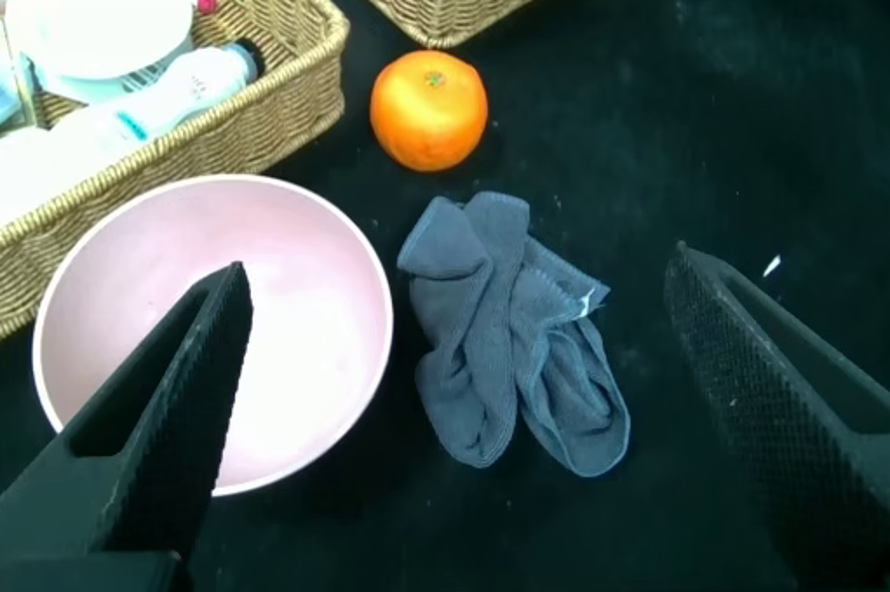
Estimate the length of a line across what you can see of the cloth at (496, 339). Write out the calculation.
Actual span: about 8.5 cm
Edge pixels: (430, 350), (593, 324)
Span in the image = sqrt((593 - 430)^2 + (350 - 324)^2) = 165 px
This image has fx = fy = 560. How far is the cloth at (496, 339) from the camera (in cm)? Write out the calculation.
Distance from the camera = focal length * actual span / span in the image = 560 * 8.5 / 165 = 28.8 cm
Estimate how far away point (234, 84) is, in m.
0.34
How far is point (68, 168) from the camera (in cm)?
28.9
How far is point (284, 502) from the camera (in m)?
0.28
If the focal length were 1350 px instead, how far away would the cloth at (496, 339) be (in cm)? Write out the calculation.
Distance from the camera = focal length * actual span / span in the image = 1350 * 8.5 / 165 = 69.5 cm
